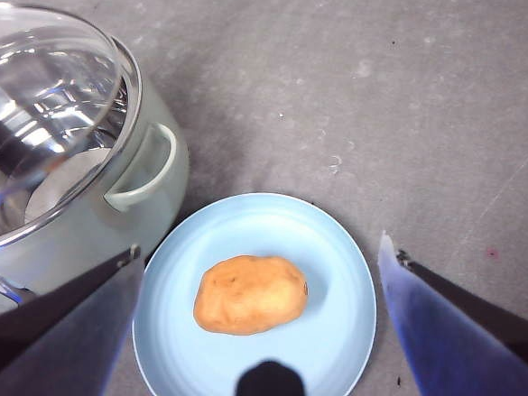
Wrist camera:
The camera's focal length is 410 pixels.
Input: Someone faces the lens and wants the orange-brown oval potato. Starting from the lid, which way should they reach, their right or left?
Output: Left.
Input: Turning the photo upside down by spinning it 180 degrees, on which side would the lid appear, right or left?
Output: Right.
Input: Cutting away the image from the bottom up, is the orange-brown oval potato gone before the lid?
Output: Yes.
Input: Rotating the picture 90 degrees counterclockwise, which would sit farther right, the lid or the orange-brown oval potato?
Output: The orange-brown oval potato.
